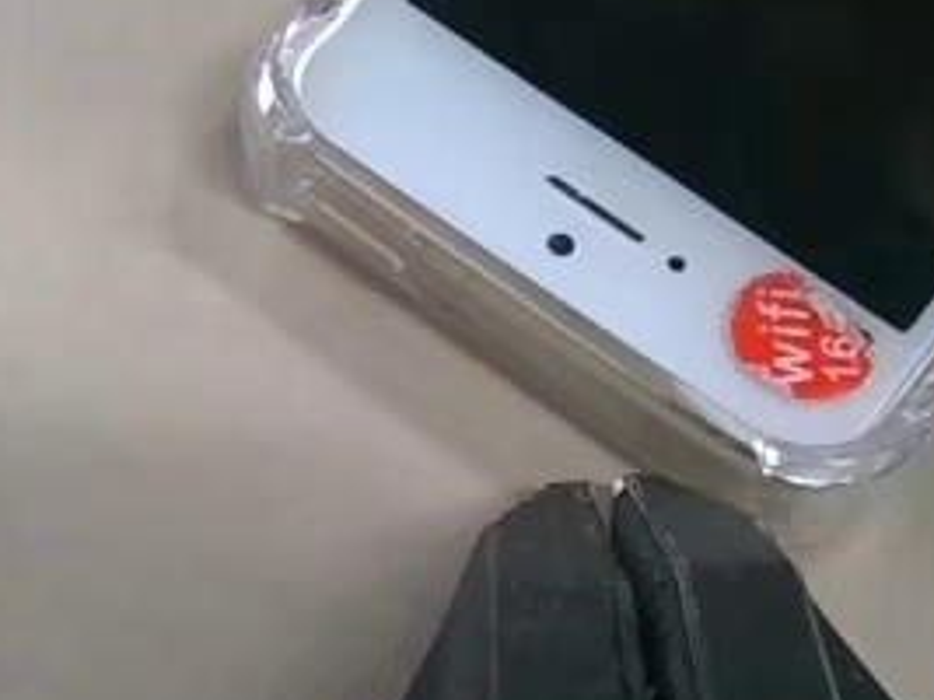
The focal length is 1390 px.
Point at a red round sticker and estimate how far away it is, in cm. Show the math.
Location: (802, 344)
Opposite edges: (740, 293), (847, 393)
Span in pixels = √((847 - 740)² + (393 - 293)²) = 146 px
Physical span ≈ 1.1 cm
Depth = focal length · physical span / span in pixels = 1390 · 1.1 / 146 = 10.5 cm
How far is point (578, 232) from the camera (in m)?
0.109
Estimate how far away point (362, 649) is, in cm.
10.2
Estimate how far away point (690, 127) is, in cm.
11.4
